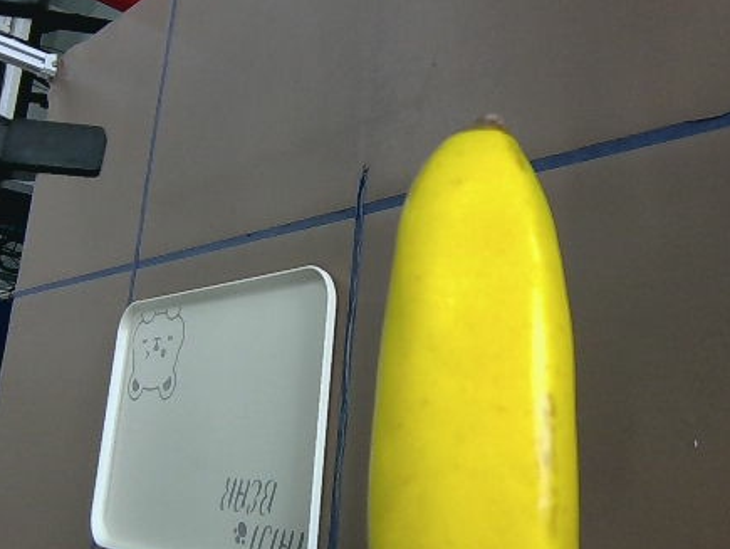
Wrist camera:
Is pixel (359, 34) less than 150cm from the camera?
Yes.

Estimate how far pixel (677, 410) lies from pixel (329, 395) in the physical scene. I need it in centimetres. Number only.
29

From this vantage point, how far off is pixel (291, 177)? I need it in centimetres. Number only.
75

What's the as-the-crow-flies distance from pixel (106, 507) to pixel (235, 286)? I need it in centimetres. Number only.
31

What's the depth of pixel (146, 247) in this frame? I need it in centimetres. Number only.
94

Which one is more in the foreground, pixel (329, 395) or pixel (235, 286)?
pixel (329, 395)

